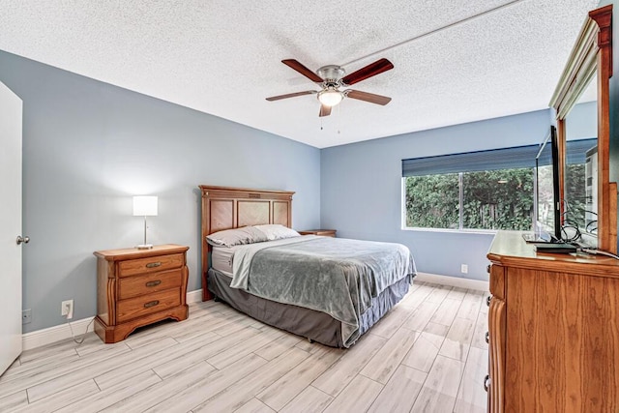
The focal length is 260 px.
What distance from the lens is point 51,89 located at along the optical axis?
2.44 metres

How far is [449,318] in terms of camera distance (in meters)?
2.94

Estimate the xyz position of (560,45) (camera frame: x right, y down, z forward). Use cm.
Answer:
(198, -127, 208)

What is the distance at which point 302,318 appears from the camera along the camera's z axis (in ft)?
8.19

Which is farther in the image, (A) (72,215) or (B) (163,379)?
(A) (72,215)

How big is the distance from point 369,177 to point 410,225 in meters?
1.15

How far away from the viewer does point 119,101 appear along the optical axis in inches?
112

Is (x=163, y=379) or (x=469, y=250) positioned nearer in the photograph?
(x=163, y=379)

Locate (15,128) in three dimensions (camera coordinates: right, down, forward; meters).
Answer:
(-2.32, -0.62, 2.08)

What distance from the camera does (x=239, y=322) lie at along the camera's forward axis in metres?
2.87

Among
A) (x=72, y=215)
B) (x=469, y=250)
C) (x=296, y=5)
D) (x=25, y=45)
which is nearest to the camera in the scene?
(x=296, y=5)

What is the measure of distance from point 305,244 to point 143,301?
186 centimetres

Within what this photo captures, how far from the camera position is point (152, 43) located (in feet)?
6.77

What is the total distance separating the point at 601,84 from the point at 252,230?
3.44 m

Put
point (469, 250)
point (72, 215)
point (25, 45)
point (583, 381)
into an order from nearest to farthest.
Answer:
point (583, 381)
point (25, 45)
point (72, 215)
point (469, 250)

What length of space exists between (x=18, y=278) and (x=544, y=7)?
169 inches

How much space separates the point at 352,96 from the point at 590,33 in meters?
1.56

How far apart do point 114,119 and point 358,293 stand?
307 centimetres

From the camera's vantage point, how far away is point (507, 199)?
381cm

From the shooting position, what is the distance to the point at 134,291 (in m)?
2.53

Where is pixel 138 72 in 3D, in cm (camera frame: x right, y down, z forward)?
(-163, -128, 251)

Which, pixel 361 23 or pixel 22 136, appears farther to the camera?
pixel 22 136

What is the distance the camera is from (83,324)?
257 centimetres
